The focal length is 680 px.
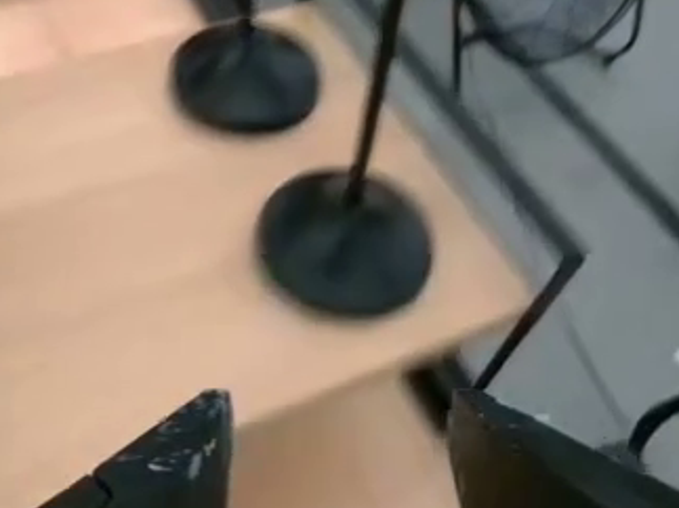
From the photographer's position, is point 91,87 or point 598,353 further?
point 598,353

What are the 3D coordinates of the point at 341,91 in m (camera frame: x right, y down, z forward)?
(0.000, -0.074, 0.319)

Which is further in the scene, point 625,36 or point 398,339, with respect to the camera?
point 625,36

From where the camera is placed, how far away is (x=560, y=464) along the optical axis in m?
0.078

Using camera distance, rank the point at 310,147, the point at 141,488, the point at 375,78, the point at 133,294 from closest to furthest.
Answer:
the point at 141,488
the point at 375,78
the point at 133,294
the point at 310,147

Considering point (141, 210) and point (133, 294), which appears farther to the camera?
point (141, 210)

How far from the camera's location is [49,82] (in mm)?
300

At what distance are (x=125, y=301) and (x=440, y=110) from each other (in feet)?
0.480

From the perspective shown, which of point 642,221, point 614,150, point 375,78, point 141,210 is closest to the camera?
point 375,78

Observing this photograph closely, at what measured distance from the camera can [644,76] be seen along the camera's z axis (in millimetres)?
2016

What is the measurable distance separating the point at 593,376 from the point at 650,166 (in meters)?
0.656

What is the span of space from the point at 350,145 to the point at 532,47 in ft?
5.619

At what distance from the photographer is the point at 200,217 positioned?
0.268 metres

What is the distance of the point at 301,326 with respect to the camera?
0.246 metres

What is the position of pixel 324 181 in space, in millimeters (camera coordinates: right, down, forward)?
(-6, -27, 266)

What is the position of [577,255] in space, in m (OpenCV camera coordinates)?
(0.079, 0.001, 0.240)

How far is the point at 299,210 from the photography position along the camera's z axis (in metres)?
0.261

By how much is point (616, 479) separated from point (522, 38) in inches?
75.69

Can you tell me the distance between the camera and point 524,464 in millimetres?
81

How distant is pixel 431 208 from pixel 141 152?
4.84 inches

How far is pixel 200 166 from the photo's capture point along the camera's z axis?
283mm

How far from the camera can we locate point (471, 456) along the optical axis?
0.096 m

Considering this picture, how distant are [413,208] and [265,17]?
14.0cm
